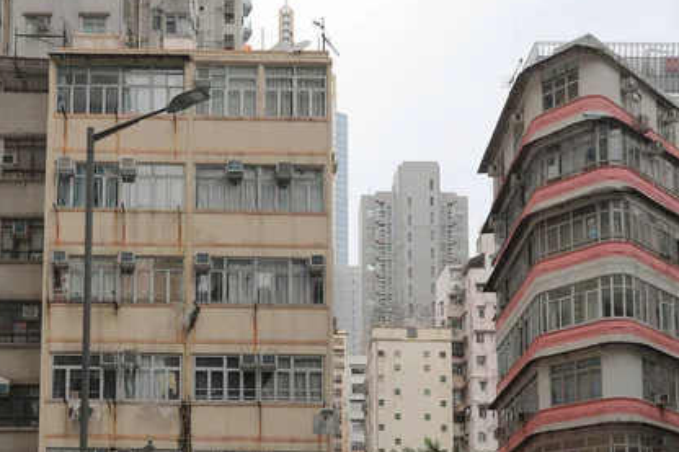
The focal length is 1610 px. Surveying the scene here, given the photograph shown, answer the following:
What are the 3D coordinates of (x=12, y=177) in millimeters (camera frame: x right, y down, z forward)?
(-10322, -1545, 50879)

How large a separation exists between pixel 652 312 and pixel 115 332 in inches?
629

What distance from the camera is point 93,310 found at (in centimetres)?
4844

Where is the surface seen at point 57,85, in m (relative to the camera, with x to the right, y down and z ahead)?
(-8.81, -4.40, 50.48)

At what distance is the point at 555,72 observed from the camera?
162ft

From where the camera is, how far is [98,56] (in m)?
50.4

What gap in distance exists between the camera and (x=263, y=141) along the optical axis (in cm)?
4997

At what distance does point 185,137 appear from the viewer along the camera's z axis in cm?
4990

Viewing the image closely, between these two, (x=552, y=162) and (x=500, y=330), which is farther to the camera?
(x=500, y=330)

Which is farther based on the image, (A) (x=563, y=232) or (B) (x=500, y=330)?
(B) (x=500, y=330)

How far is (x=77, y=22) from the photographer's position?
2719 inches

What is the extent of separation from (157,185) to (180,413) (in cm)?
716

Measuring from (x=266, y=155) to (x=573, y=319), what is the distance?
10688mm

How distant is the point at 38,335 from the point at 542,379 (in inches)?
614

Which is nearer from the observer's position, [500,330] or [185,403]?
[185,403]

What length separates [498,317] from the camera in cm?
5890

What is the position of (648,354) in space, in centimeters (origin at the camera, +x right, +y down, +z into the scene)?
(892, 372, 4630)

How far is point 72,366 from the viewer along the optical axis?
4848 cm

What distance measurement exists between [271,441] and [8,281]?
9843mm

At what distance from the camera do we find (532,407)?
50.0 metres

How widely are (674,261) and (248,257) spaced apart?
13056mm
